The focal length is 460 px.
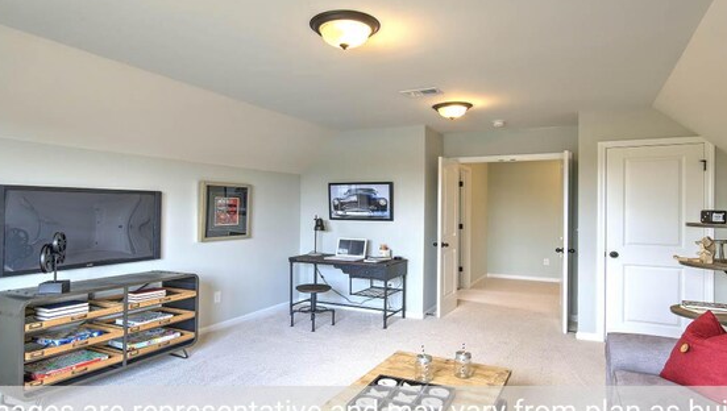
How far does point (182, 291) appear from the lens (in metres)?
3.89

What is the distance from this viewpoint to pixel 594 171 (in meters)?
4.53

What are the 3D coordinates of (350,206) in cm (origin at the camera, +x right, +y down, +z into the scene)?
(-16, 1, 573)

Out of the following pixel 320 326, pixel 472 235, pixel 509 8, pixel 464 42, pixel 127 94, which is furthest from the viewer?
pixel 472 235

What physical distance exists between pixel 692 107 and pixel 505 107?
56.9 inches

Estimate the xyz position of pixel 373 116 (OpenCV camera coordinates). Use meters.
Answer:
(0.11, -0.94, 4.83)

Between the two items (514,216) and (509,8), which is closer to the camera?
(509,8)

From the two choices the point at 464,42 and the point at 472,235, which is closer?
the point at 464,42

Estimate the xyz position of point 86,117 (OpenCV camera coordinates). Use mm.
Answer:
(-2018, -638, 3304)

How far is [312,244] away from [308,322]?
3.97ft

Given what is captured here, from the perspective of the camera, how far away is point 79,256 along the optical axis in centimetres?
351

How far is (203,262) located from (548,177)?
6.09m

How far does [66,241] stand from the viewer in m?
3.37

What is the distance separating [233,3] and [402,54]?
3.71 feet

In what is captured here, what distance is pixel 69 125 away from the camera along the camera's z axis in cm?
328

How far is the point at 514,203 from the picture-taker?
329 inches

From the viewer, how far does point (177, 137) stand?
4068 millimetres

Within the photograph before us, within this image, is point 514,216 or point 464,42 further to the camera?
point 514,216

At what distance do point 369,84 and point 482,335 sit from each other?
2.76 meters

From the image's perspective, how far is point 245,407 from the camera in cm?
294

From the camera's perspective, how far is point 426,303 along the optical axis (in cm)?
546

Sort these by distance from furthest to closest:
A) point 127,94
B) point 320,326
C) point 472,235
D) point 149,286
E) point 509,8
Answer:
point 472,235, point 320,326, point 149,286, point 127,94, point 509,8

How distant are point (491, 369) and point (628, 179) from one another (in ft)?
9.18
